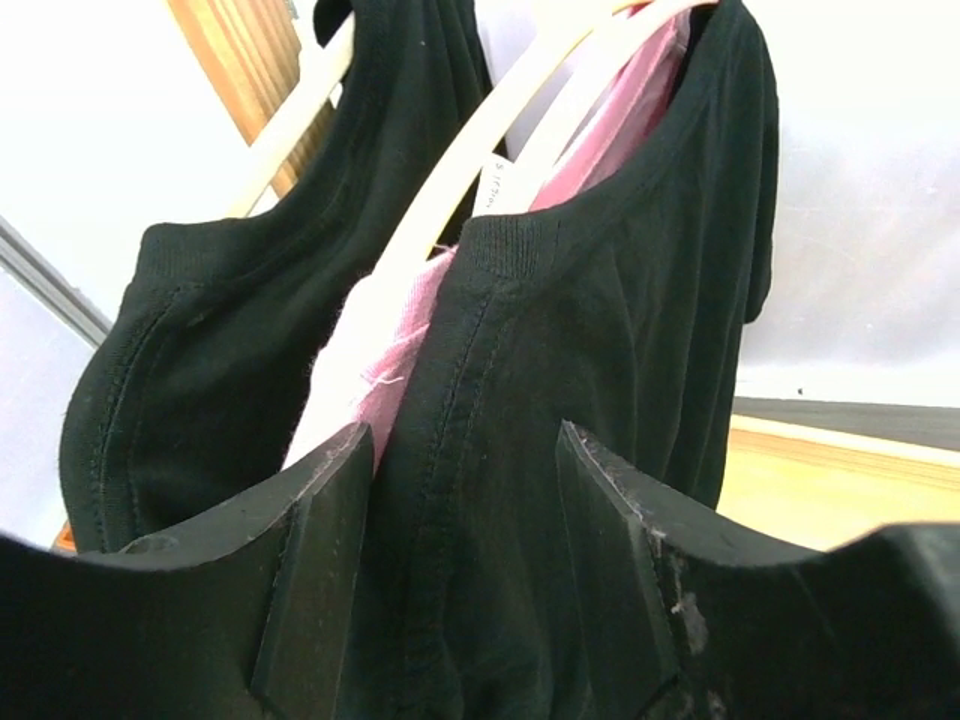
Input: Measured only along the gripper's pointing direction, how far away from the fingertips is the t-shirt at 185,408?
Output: 8 mm
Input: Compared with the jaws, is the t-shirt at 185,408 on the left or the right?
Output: left
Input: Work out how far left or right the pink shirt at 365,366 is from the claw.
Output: left: 24 mm
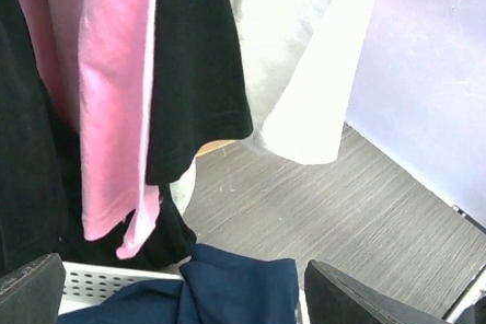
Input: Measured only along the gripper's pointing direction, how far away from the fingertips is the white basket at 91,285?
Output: 158 mm
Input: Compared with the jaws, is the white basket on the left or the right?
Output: left
